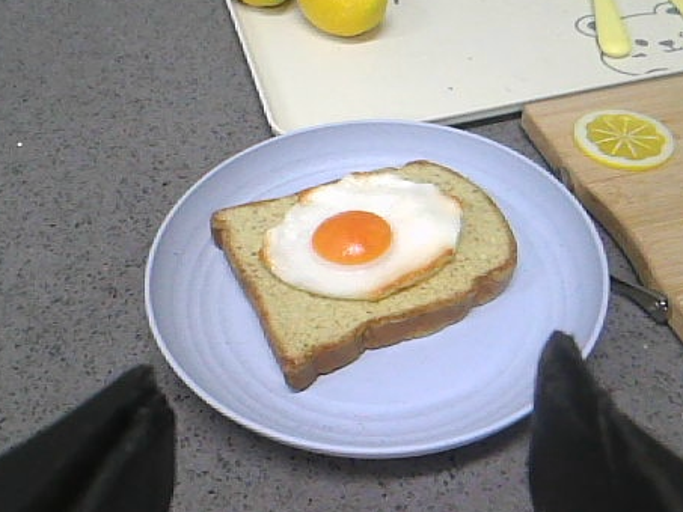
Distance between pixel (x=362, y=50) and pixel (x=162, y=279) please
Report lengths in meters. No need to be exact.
roughly 0.28 meters

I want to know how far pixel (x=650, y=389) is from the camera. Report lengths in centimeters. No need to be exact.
34 centimeters or so.

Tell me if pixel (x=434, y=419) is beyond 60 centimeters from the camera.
Nope

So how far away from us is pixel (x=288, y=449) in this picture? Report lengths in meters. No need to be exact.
0.33 meters, roughly.

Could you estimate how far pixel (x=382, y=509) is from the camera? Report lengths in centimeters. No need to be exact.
30 centimeters or so.

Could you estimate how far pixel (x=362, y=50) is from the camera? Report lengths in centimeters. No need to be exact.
About 56 centimeters from the camera.

